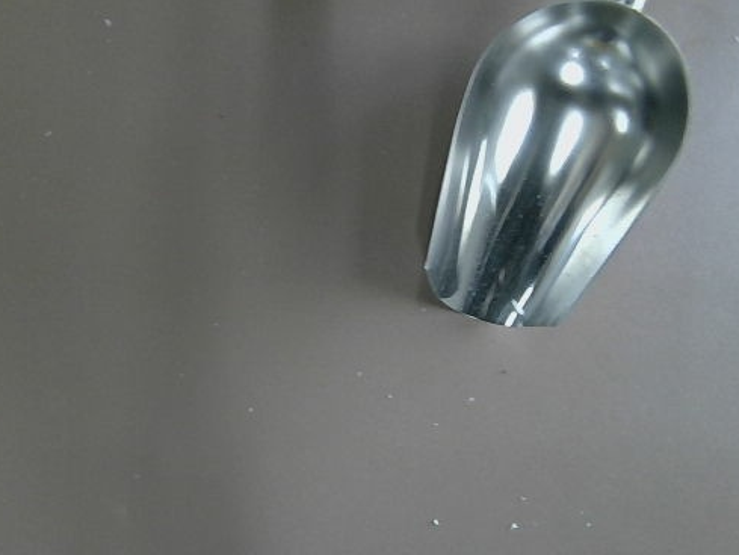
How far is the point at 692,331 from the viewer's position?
35.0cm

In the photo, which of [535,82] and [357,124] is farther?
[357,124]

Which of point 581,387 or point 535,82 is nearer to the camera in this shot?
point 535,82

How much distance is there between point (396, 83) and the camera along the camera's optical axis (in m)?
0.331

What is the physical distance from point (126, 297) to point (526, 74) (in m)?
0.206

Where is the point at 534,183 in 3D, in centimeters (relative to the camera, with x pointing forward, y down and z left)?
(31.3, -4.2, -7.4)

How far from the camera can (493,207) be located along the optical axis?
1.030 feet

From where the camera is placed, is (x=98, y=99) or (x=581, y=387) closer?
(x=98, y=99)

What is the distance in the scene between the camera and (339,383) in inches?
13.21

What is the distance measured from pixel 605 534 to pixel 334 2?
29.2 cm

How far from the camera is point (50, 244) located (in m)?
0.321

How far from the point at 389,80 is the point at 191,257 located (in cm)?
12.5

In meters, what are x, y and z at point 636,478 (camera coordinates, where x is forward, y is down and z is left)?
(0.351, 0.101, -0.135)

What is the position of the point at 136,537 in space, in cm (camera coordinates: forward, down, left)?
(33.0, 12.4, 11.1)

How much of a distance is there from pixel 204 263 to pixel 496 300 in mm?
137

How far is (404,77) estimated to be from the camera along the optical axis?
1.088 ft

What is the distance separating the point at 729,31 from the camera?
344 millimetres

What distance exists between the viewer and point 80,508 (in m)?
0.327

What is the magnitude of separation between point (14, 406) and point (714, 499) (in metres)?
0.346

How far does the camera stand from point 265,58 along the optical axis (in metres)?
0.326

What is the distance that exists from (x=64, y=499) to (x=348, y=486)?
134 millimetres
